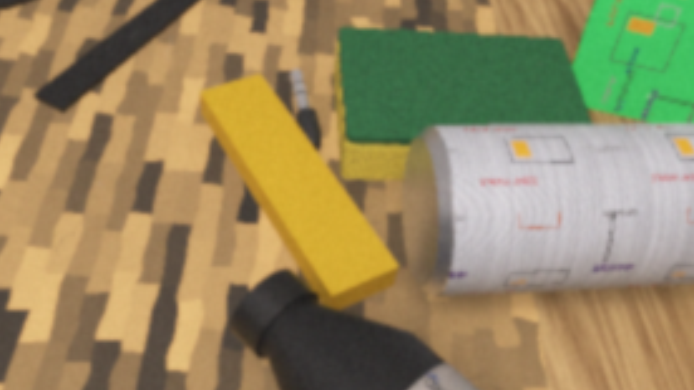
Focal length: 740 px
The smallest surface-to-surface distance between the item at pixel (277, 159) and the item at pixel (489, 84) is 9 mm.
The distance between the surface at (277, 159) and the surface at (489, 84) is 104 mm.
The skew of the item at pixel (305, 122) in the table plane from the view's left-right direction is 79°.
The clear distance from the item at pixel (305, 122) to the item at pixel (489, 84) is 8 mm.
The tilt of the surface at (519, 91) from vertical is 90°.
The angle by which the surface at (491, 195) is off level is 29°.
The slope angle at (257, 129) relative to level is 0°.
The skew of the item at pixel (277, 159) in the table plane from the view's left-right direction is 60°.
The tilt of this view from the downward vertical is 40°.
